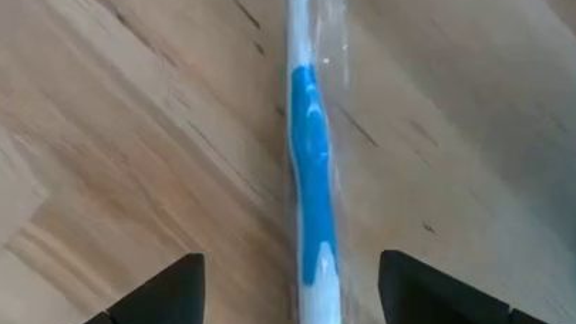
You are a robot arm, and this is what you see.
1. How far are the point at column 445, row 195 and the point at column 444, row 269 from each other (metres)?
Around 0.023 metres, point to point.
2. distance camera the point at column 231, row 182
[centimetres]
Its depth is about 13.1 centimetres.
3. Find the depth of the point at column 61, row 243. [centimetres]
12.5 centimetres.
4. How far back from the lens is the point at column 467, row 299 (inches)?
About 3.1 inches from the camera.
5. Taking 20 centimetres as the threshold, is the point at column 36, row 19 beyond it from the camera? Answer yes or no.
no
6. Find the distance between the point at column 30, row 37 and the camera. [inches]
Estimated at 4.7 inches.
